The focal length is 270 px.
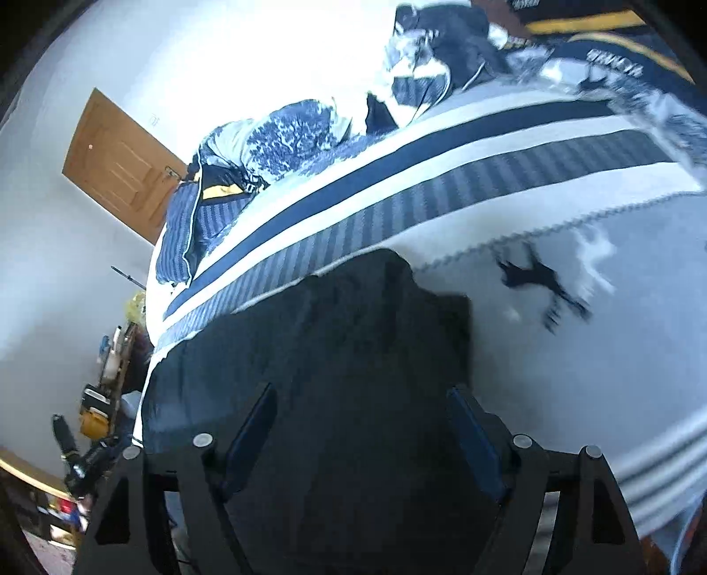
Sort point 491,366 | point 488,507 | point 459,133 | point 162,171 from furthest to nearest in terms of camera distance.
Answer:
point 162,171, point 459,133, point 491,366, point 488,507

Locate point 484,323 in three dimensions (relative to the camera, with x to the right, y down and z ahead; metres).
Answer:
(0.117, 0.012, 0.230)

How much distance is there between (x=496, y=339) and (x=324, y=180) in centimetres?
53.3

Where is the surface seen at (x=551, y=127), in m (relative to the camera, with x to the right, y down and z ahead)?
(0.318, -0.300, 0.281)

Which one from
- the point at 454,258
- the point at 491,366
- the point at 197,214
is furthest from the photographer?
the point at 197,214

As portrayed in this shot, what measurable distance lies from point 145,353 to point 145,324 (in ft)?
0.665

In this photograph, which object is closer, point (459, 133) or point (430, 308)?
point (430, 308)

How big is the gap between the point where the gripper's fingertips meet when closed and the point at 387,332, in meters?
0.098

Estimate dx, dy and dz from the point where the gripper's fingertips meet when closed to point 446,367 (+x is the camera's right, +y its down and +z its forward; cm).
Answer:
(6.5, 0.6, 6.2)

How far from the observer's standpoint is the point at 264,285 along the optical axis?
493 mm

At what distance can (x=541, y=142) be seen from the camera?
0.927ft

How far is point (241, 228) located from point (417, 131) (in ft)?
1.952

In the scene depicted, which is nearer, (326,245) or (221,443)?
(221,443)

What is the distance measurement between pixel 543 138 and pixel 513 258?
25.3 centimetres

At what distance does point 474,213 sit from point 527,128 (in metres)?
0.234

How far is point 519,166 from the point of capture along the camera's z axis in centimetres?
28.9

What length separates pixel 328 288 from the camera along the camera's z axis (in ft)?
0.931

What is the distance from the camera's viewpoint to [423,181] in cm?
38.2

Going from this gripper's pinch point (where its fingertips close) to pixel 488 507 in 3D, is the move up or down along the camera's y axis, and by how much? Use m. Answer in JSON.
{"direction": "down", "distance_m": 0.083}

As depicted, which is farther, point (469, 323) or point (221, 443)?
point (469, 323)

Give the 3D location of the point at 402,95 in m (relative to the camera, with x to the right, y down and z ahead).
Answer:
(0.107, -0.513, 0.491)

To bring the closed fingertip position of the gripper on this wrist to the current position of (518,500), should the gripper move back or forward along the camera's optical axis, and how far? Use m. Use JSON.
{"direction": "back", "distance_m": 0.084}

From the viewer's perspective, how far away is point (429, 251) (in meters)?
0.308

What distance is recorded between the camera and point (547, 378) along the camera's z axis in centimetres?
17.6

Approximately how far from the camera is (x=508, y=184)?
287mm

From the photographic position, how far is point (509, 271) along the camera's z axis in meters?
0.238

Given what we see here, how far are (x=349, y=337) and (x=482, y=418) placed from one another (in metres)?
0.159
